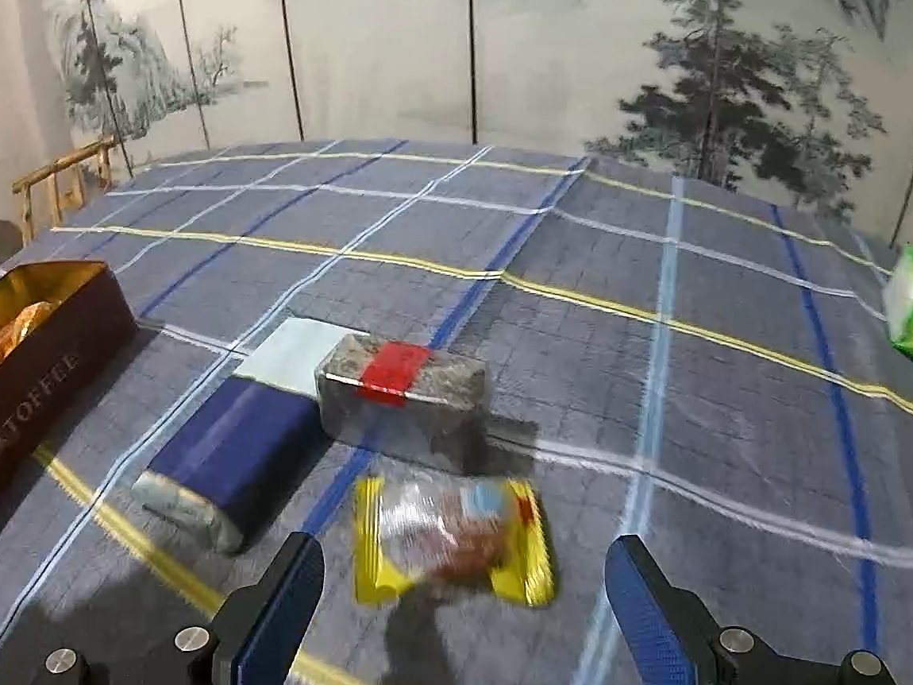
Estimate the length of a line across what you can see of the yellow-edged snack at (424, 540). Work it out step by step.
True size ~ 5.9 cm
Endpoints: (355, 540), (545, 542)
Size in the image = sqrt((545 - 355)**2 + (542 - 540)**2) = 190 px
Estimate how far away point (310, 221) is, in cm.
35.4
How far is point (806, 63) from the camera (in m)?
0.557
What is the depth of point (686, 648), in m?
0.070
